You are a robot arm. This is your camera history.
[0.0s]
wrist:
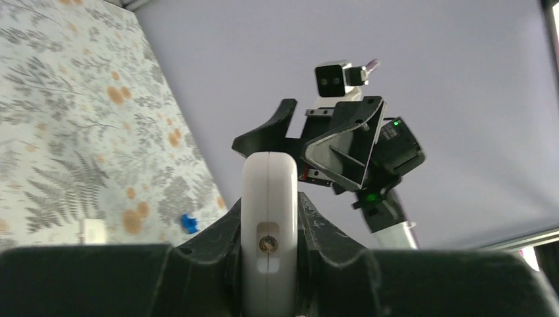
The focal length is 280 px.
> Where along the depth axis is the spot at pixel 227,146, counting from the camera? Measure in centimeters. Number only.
86.4
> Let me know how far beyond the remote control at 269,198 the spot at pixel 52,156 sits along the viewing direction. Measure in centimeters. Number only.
32.2
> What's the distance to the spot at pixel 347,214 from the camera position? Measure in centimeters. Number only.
86.6
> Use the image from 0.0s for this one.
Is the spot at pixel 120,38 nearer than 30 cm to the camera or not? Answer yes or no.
no
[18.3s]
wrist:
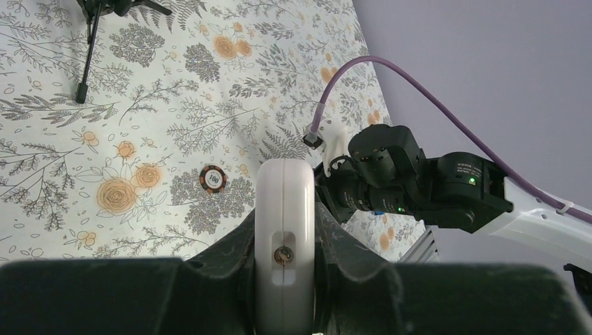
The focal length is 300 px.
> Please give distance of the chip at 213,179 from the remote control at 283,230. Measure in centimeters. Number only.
36.0
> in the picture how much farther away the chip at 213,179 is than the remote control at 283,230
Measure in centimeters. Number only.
34.2
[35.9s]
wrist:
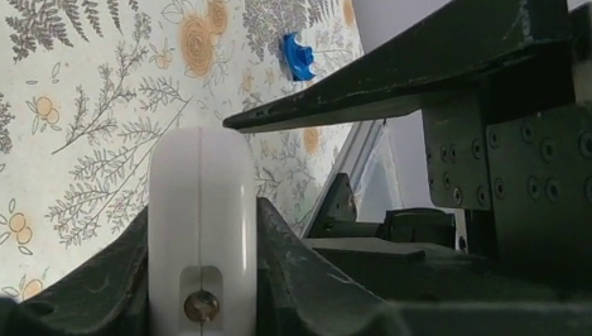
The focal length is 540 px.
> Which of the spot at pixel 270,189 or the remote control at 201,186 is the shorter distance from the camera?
remote control at 201,186
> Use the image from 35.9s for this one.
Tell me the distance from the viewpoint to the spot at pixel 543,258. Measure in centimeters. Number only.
15.4
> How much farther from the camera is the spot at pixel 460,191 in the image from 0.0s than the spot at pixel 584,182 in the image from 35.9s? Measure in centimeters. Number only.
68.1
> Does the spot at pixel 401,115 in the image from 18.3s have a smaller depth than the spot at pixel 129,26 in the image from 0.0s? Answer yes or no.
no
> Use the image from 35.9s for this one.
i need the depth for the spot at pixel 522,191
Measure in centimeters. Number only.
16.0
